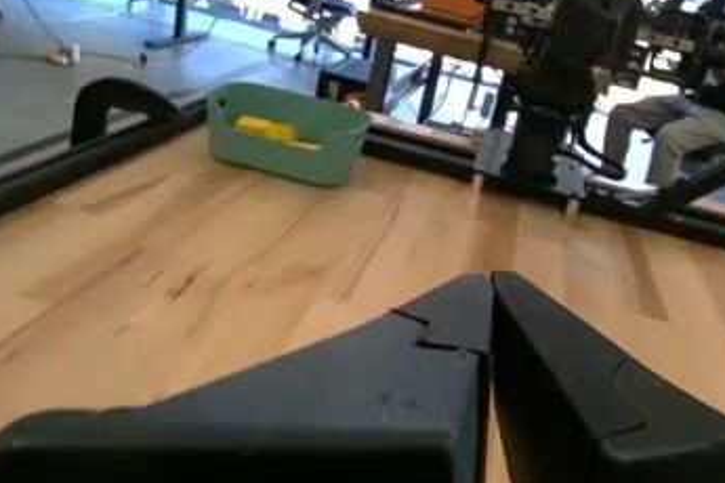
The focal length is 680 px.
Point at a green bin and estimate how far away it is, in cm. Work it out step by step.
Location: (335, 156)
Opposite edges: (208, 114), (361, 153)
Apparent span = sqrt((361 - 208)^2 + (153 - 114)^2) = 158 px
True span ≈ 15.0 cm
Distance = focal length * true span / apparent span = 680 * 15.0 / 158 = 64.6 cm
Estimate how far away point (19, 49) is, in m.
3.87
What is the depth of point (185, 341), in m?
0.39
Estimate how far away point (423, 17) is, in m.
2.08
